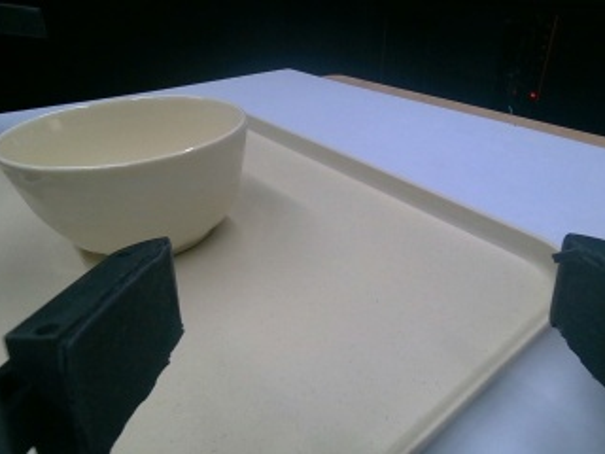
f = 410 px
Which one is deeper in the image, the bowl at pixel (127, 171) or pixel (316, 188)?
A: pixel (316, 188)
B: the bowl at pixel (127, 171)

A

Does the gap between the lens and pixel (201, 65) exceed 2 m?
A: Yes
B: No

B

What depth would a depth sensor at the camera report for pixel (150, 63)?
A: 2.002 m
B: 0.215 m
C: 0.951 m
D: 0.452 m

C

